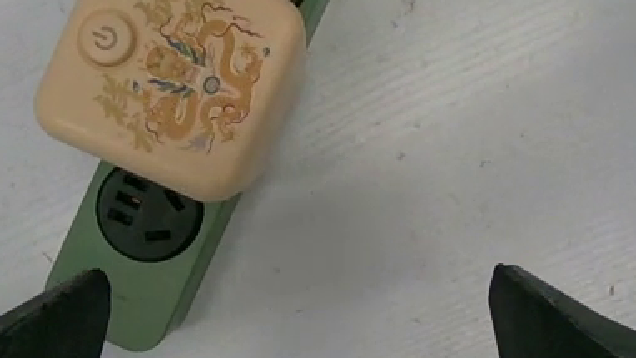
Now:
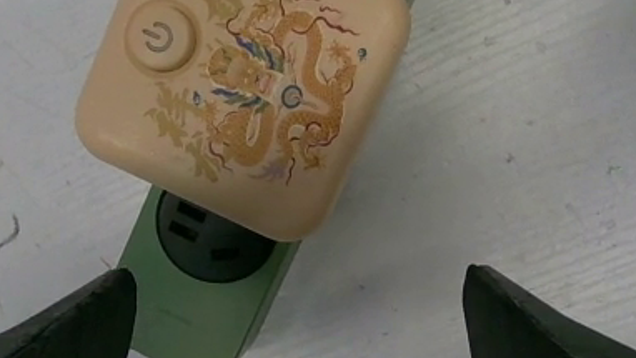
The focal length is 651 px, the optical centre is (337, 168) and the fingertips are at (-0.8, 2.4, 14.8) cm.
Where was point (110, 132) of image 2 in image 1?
[63, 116]
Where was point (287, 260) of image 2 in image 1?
[211, 246]
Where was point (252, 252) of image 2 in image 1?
[181, 233]
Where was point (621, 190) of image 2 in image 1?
[494, 182]
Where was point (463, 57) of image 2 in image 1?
[360, 71]
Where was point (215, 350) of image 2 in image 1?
[148, 322]
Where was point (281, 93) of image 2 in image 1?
[203, 82]
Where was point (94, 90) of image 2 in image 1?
[51, 81]
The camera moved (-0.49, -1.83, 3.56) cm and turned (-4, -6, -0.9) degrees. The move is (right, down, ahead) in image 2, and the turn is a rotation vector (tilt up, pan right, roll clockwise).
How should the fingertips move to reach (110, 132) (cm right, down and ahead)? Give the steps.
Same point in image 1: (63, 116)
Lens distortion: small
With the camera's turn undone = (63, 116) rotated by (4, 6, 0.9) degrees = (139, 69)
Disparity in y = 69 - 132 = -63 px
Pixels from centre = 69 - 168 = -99 px
Depth = (focal length * move down - pixels from centre * move ahead) / disparity = (651 * (-1.83) - (-99) * 3.56) / (-63) = (-1191.33 - (-352.44)) / (-63) = -838.89 / (-63) = 13.3 cm
Right of the camera = (x - centre x) * depth / focal length = (110 - 337) * 13.3 / 651 = -4.6 cm
Down from the camera = (y - centre y) * depth / focal length = (132 - 168) * 13.3 / 651 = -0.7 cm
Offset = (right, down, depth) - fingertips = (-4.6, -0.7, 13.3) - (-0.8, 2.4, 14.8) = (-3.8, -3.1, -1.5) cm
Is that point where the fingertips would close? no
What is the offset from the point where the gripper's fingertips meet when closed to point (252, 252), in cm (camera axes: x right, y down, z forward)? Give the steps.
Same point in image 1: (181, 233)
Lens distortion: small
With the camera's turn undone = (181, 233) rotated by (4, 6, 0.9) degrees = (251, 185)
Disparity in y = 185 - 252 = -67 px
Pixels from centre = 185 - 168 = 17 px
Depth = (focal length * move down - pixels from centre * move ahead) / disparity = (651 * (-1.83) - 17 * 3.56) / (-67) = (-1191.33 - 60.52) / (-67) = -1251.85 / (-67) = 18.7 cm
Right of the camera = (x - centre x) * depth / focal length = (252 - 337) * 18.7 / 651 = -2.4 cm
Down from the camera = (y - centre y) * depth / focal length = (252 - 168) * 18.7 / 651 = 2.4 cm
Offset = (right, down, depth) - fingertips = (-2.4, 2.4, 18.7) - (-0.8, 2.4, 14.8) = (-1.6, 0.0, 3.9) cm
Is that point where the fingertips would close? no
